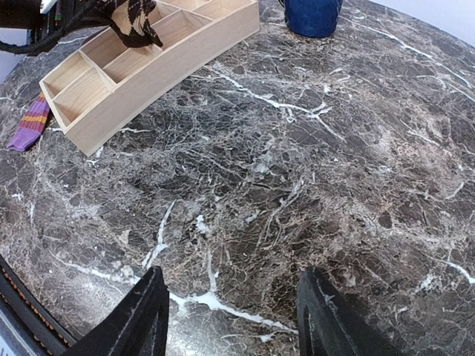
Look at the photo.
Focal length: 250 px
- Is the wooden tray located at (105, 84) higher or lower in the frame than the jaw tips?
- higher
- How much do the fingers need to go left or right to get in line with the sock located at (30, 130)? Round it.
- 32 centimeters to the left
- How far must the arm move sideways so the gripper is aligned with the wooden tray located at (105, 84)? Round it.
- 16 centimeters to the left
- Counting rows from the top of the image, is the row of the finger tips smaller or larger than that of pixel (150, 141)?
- larger
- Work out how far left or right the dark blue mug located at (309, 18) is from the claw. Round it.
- 10 centimeters to the right
